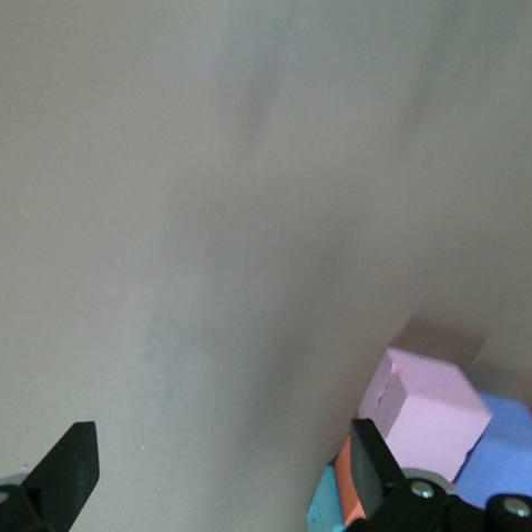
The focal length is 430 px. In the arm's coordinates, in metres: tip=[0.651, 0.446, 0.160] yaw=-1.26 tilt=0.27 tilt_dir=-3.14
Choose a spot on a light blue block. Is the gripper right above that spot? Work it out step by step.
Light blue block: pixel (514, 459)
Where the gripper would land: (253, 269)
Gap right in the picture ≈ 0.182 m
Gap up in the picture ≈ -0.114 m
Picture right, in the arm's axes = (cos(yaw), sin(yaw)) = (cos(-1.26), sin(-1.26)) = (0.306, -0.952)
Picture up, in the arm's axes = (-sin(yaw), cos(yaw)) = (0.952, 0.306)
Move = gap right * picture right + gap up * picture up = 0.182 * (0.306, -0.952) + (-0.114) * (0.952, 0.306) = (-0.053, -0.208) m
New position = tip + move = (0.651, 0.446) + (-0.053, -0.208) = (0.598, 0.238) m
Distance to move = sqrt((-0.053)^2 + (-0.208)^2) = 0.215 m
Lined up (within 0.02 m)? 0.215 >= 0.02, so no
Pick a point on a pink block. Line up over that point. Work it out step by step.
Pink block: pixel (421, 401)
Where the gripper would land: (253, 269)
Gap right in the picture ≈ 0.113 m
Gap up in the picture ≈ -0.068 m
Picture right, in the arm's axes = (cos(yaw), sin(yaw)) = (cos(-1.26), sin(-1.26)) = (0.306, -0.952)
Picture up, in the arm's axes = (-sin(yaw), cos(yaw)) = (0.952, 0.306)
Move = gap right * picture right + gap up * picture up = 0.113 * (0.306, -0.952) + (-0.068) * (0.952, 0.306) = (-0.030, -0.128) m
New position = tip + move = (0.651, 0.446) + (-0.030, -0.128) = (0.621, 0.318) m
Distance to move = sqrt((-0.030)^2 + (-0.128)^2) = 0.131 m
Lined up before the move (within 0.02 m)? 0.131 >= 0.02, so no
